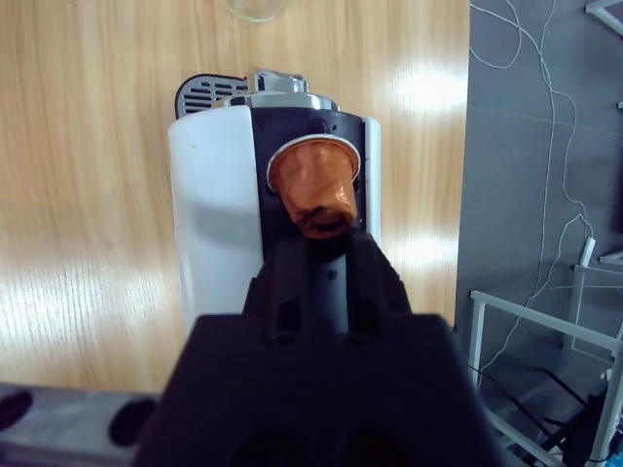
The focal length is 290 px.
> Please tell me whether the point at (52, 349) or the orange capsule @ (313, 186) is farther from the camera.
point at (52, 349)
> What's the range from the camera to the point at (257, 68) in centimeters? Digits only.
30
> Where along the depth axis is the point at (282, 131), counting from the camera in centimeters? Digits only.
11
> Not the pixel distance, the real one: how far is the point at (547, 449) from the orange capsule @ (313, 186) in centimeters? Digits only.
312
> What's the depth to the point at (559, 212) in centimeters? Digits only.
204
